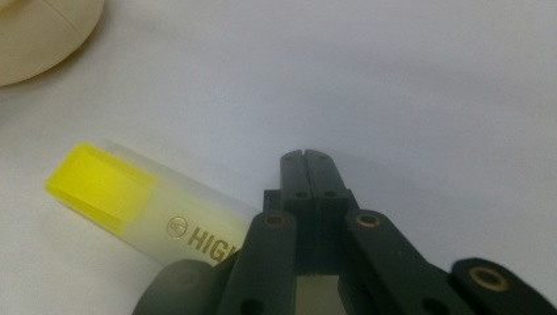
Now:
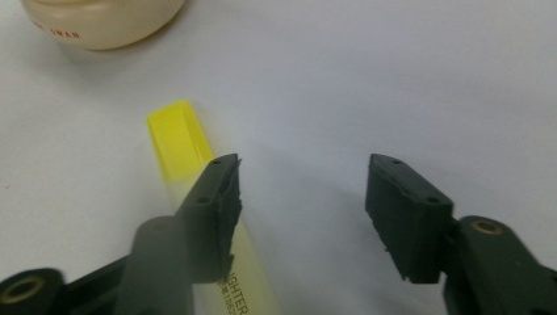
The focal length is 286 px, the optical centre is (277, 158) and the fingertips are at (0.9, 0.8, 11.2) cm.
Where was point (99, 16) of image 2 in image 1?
out of view
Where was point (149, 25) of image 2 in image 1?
[50, 56]
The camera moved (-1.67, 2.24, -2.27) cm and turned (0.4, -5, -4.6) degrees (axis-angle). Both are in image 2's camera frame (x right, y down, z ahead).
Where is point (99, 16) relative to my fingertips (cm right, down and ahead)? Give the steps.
In image 1: out of view, so can't triangulate
Estimated depth ~ 15.2 cm
Right of the camera = (x - centre x) * depth / focal length = (99 - 277) * 15.2 / 286 = -9.5 cm
Down from the camera = (y - centre y) * depth / focal length = (16 - 158) * 15.2 / 286 = -7.5 cm
From the fingertips = (right, down, depth) - fingertips = (-9.5, -7.5, 15.2) - (0.9, 0.8, 11.2) = (-10.4, -8.3, 4.0) cm
Is that point where the fingertips would close? no
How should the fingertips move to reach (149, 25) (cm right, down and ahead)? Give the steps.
In image 1: (50, 56)
Lens distortion: small
Without the rotation = (50, 56) rotated by (-0.4, 5, 4.6) degrees = (97, 49)
Disparity in x = 97 - 149 = -52 px
Pixels from centre = 97 - 277 = -180 px
Depth = (focal length * move right - pixels from centre * move ahead) / disparity = (286 * (-1.67) - (-180) * (-2.27)) / (-52) = (-477.62 - 408.6) / (-52) = -886.22 / (-52) = 17.0 cm
Right of the camera = (x - centre x) * depth / focal length = (149 - 277) * 17.0 / 286 = -7.6 cm
Down from the camera = (y - centre y) * depth / focal length = (25 - 158) * 17.0 / 286 = -7.9 cm
From the fingertips = (right, down, depth) - fingertips = (-7.6, -7.9, 17.0) - (0.9, 0.8, 11.2) = (-8.5, -8.7, 5.8) cm
Is that point where the fingertips would close? no
